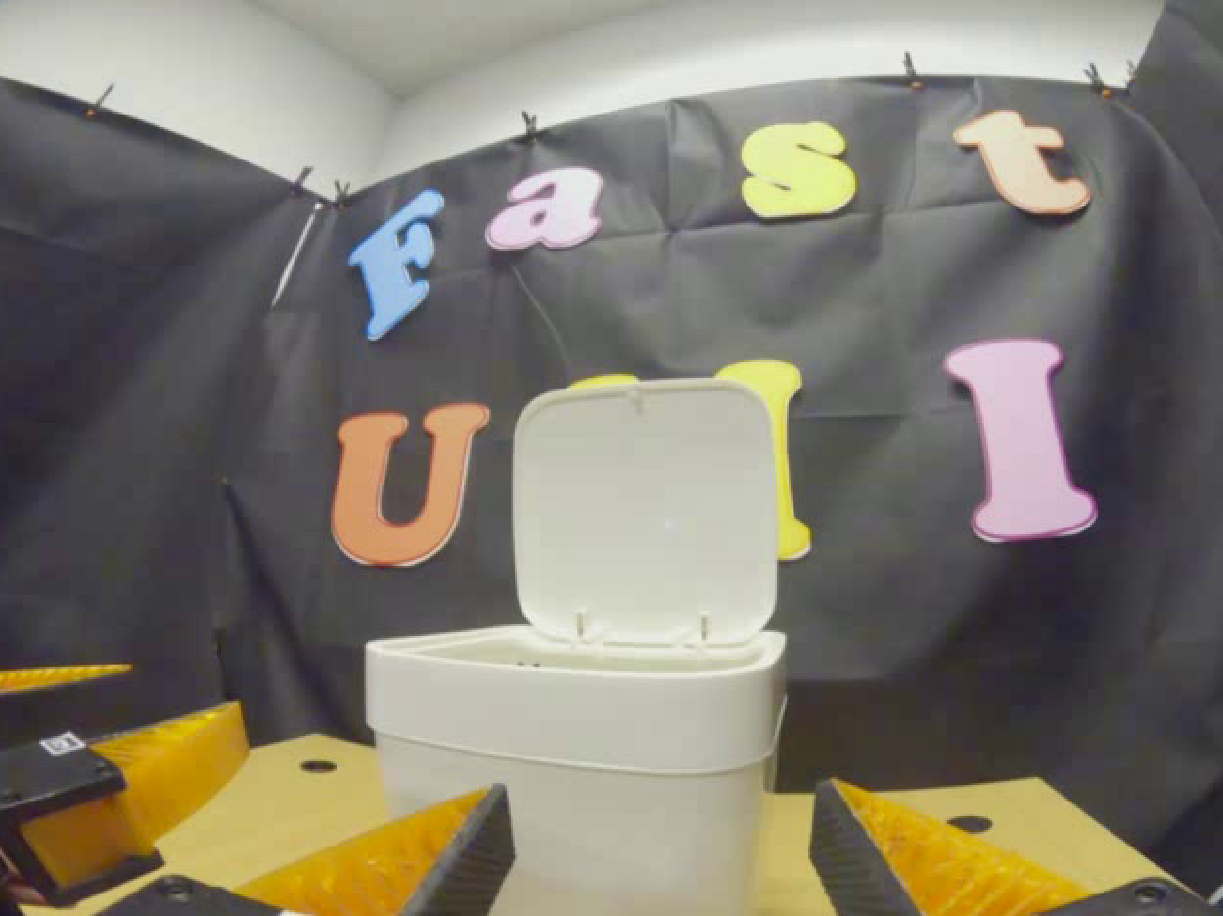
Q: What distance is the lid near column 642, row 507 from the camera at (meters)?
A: 0.432 m.
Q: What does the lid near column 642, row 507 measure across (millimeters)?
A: 190 mm.
